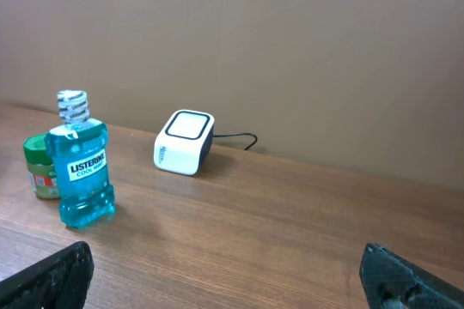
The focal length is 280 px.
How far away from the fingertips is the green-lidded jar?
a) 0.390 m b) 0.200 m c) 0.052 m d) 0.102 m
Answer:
a
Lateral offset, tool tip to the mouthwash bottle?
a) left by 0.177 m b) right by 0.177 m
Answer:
a
